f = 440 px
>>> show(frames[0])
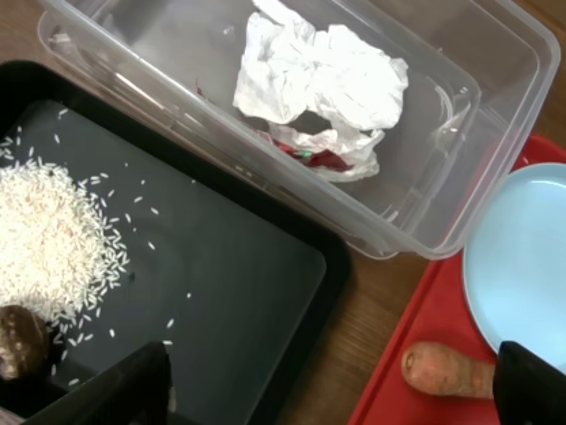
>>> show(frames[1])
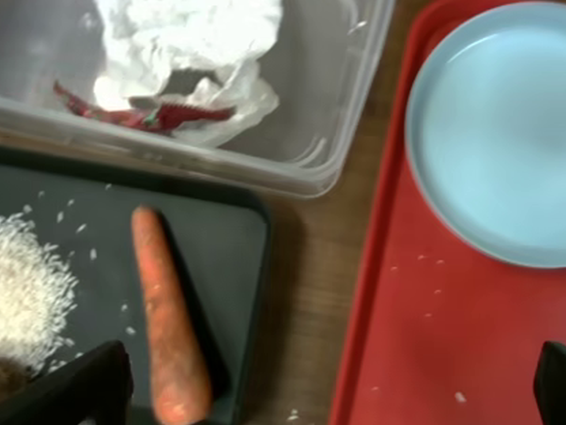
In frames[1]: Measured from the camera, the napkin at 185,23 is 312 mm away.
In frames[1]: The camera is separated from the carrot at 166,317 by 293 mm.
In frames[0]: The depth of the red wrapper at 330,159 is 268 mm.
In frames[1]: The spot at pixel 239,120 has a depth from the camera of 284 mm.
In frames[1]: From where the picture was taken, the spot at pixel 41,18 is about 353 mm away.
